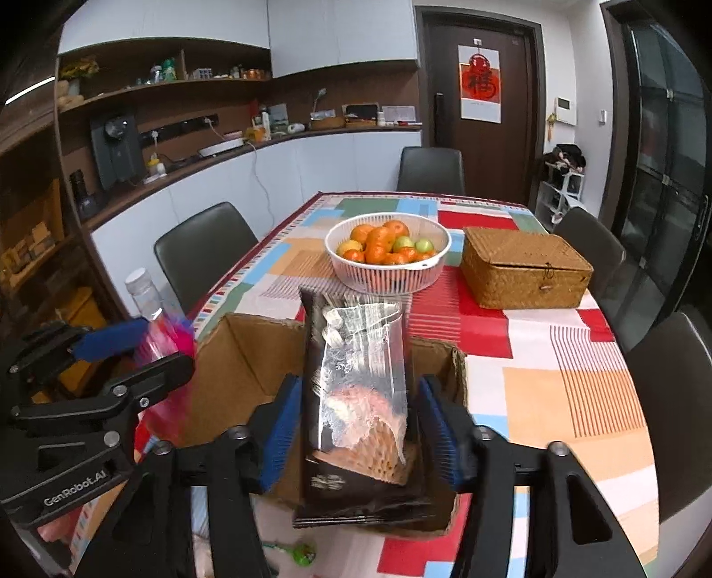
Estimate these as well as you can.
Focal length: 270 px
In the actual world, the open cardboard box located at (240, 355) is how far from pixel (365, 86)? Estimated: 214.3 cm.
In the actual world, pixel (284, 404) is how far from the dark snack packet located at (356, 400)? Estimated: 3.0 cm.
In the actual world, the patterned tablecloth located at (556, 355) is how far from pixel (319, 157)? Estimated: 192.5 cm.
